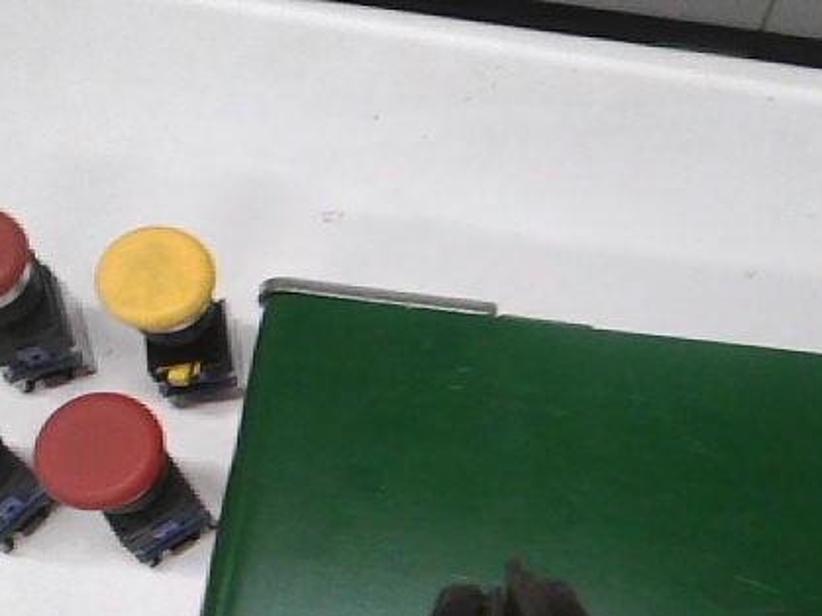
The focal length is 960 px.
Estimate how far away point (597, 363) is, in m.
0.319
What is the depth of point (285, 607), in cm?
28.5
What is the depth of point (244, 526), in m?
0.292
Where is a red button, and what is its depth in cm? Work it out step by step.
Pixel: (99, 446)
Opposite edges: (36, 451), (163, 451)
Span in the image = 163 - 36 = 127 px
Physical span ≈ 3.7 cm
Distance = focal length × physical span / span in the image = 960 × 3.7 / 127 = 28.0 cm
